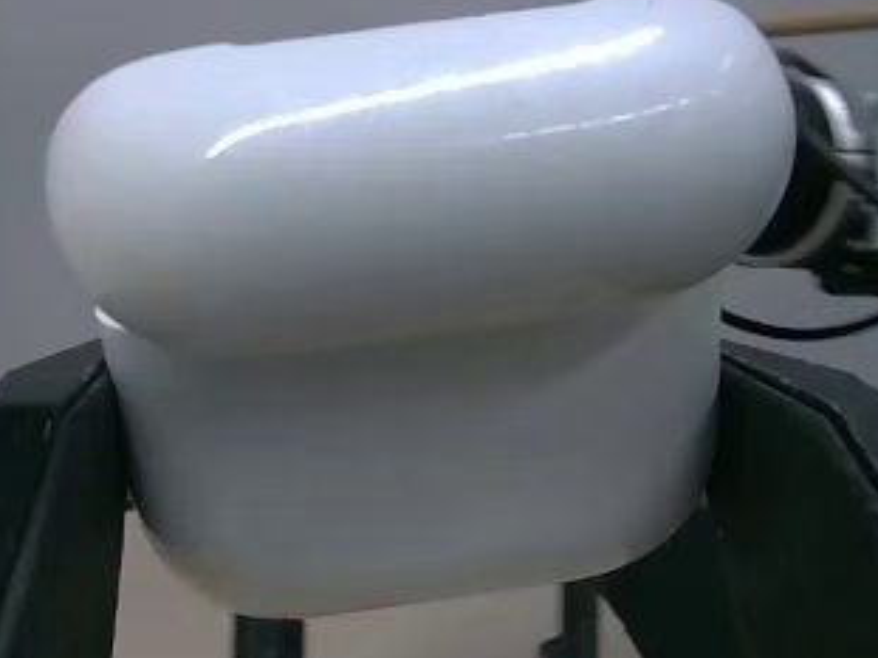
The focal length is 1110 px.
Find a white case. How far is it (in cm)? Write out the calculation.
Location: (419, 320)
Opposite edges: (105, 351), (721, 274)
Apparent size = √((721 - 105)² + (351 - 274)²) = 621 px
Actual size ≈ 4.8 cm
Depth = focal length × actual size / apparent size = 1110 × 4.8 / 621 = 8.6 cm
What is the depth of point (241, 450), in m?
0.09
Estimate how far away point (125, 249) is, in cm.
7.4
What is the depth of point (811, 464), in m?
0.08
